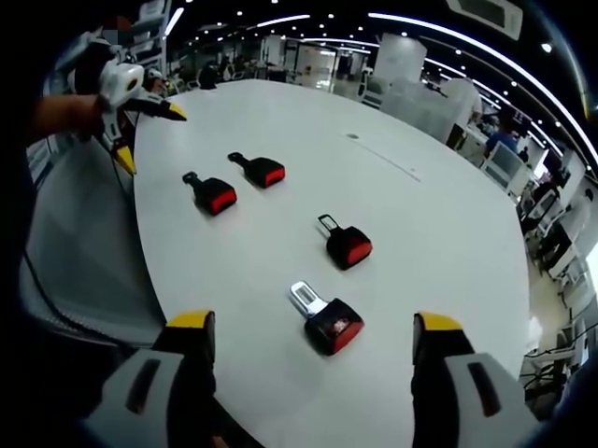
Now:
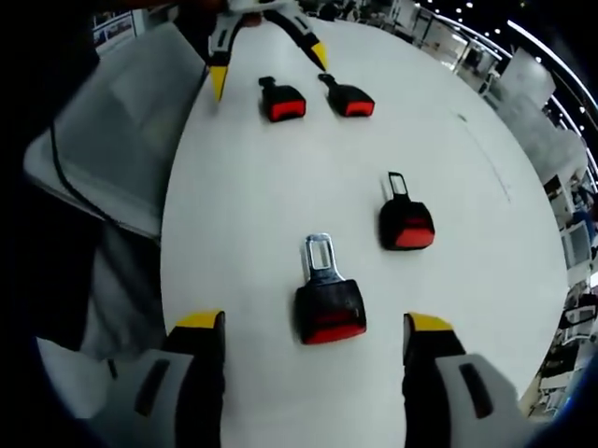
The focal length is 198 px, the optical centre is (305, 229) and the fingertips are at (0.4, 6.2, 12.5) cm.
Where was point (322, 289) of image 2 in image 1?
[320, 313]
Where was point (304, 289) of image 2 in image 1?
[308, 320]
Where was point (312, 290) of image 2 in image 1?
[314, 317]
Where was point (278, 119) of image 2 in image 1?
[218, 211]
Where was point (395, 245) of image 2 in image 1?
[349, 264]
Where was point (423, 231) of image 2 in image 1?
[363, 245]
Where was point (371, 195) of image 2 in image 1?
[313, 240]
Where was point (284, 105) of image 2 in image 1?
[219, 198]
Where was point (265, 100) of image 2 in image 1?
[200, 197]
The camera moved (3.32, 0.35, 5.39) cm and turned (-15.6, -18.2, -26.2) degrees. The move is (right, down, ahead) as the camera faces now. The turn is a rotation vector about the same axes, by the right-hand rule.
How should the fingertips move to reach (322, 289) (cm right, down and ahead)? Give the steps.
Same point in image 1: (320, 313)
Lens distortion: too large to triangulate
Depth by eye: about 13.8 cm
Right of the camera: about 1.3 cm
Down from the camera: about 4.4 cm
Offset = (right, down, depth) - fingertips = (1.3, 4.4, 13.8) - (0.4, 6.2, 12.5) = (0.9, -1.8, 1.3) cm
Is that point where the fingertips would close? maybe
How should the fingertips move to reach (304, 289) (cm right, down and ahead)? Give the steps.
Same point in image 1: (308, 320)
Lens distortion: too large to triangulate
Depth by eye: about 14.1 cm
Right of the camera: about -0.1 cm
Down from the camera: about 4.5 cm
Offset = (right, down, depth) - fingertips = (-0.1, 4.5, 14.1) - (0.4, 6.2, 12.5) = (-0.5, -1.7, 1.6) cm
Is that point where the fingertips would close? no
